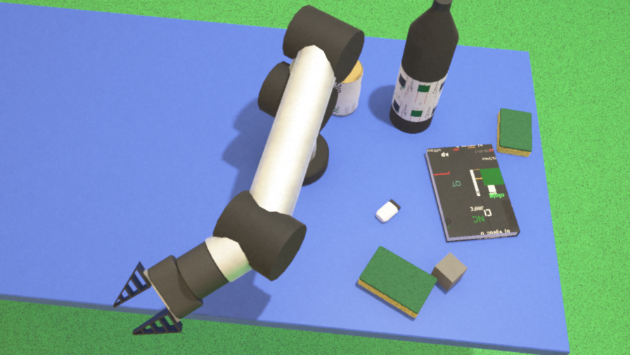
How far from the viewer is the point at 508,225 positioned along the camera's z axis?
1.079 m

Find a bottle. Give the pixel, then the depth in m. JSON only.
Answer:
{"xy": [424, 68], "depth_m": 1.046}

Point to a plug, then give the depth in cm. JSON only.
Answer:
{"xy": [387, 210], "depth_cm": 109.1}

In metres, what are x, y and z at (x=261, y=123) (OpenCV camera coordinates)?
(-0.108, -0.109, 1.206)

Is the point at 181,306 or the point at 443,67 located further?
the point at 443,67

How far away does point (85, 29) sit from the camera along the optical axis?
52.23 inches

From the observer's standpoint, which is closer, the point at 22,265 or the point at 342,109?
the point at 22,265

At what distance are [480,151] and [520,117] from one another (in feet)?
0.409

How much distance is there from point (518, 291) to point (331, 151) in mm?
430

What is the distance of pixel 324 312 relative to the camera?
1000 mm

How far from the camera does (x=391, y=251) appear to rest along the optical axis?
3.399 ft

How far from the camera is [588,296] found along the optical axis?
1.842m

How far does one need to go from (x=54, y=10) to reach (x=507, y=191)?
1064 millimetres

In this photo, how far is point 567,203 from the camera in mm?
2018

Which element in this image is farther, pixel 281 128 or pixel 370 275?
pixel 370 275

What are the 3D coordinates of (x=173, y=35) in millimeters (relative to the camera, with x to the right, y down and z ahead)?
(-316, -316, 1326)

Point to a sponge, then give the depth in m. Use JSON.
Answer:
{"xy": [397, 281], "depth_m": 1.007}

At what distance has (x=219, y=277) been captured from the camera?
32.72 inches

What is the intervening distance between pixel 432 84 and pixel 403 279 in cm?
35.5

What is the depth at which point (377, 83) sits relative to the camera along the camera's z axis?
4.180 ft
